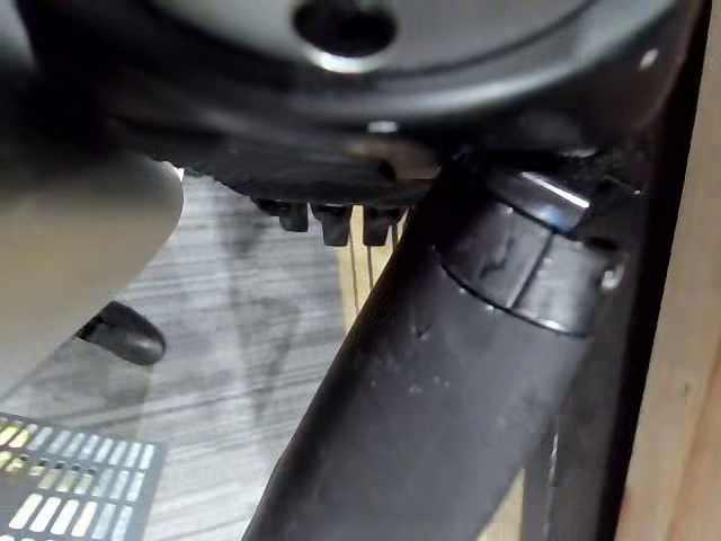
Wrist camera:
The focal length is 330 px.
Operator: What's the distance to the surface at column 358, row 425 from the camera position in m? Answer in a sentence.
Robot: Seen from the camera, the surface at column 358, row 425 lies at a depth of 0.063 meters.
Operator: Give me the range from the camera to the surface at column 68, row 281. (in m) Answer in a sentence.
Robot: From where the picture was taken, the surface at column 68, row 281 is about 0.107 meters away.
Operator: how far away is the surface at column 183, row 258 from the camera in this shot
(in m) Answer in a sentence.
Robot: As far as I can tell, the surface at column 183, row 258 is 0.580 meters from the camera.
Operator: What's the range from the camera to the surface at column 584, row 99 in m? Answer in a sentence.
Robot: Along the camera's viewing axis, the surface at column 584, row 99 is 0.047 meters out.
